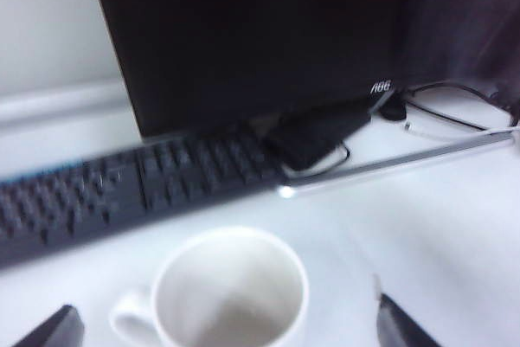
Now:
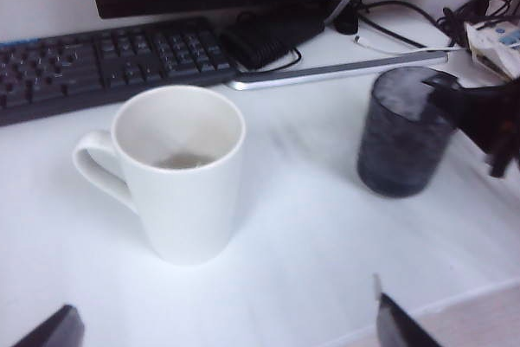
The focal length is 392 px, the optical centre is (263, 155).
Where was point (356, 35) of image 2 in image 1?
[406, 123]
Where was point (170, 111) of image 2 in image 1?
[217, 258]
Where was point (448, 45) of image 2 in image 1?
[511, 124]
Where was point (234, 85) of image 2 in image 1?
[282, 191]
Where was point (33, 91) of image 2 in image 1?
[75, 222]
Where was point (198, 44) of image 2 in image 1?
[241, 152]
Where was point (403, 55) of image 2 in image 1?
[464, 141]
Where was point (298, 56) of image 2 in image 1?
[346, 153]
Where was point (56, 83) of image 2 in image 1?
[98, 211]
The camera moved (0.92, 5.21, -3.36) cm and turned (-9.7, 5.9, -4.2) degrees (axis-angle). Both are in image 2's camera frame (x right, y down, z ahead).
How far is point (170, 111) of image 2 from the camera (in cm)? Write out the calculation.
Match in image 1: (217, 258)
Lens distortion: small
With the camera's turn undone = (217, 258) rotated by (9.7, -5.9, 4.2) degrees = (172, 186)
Parallax in y = 186 − 111 = 75 px
Pixels from centre = 186 − 155 = 31 px
Depth = (focal length × move down − pixels from centre × move ahead) / parallax = (392 × 5.21 − 31 × (-3.36)) / 75 = (2042.32 − (-104.16)) / 75 = 2146.48 / 75 = 28.6 cm
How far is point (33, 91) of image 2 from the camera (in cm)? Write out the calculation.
Match in image 1: (75, 222)
Lens distortion: small
With the camera's turn undone = (75, 222) rotated by (9.7, -5.9, 4.2) degrees = (23, 141)
Parallax in y = 141 − 91 = 50 px
Pixels from centre = 141 − 155 = -14 px
Depth = (focal length × move down − pixels from centre × move ahead) / parallax = (392 × 5.21 − (-14) × (-3.36)) / 50 = (2042.32 − 47.04) / 50 = 1995.28 / 50 = 39.9 cm
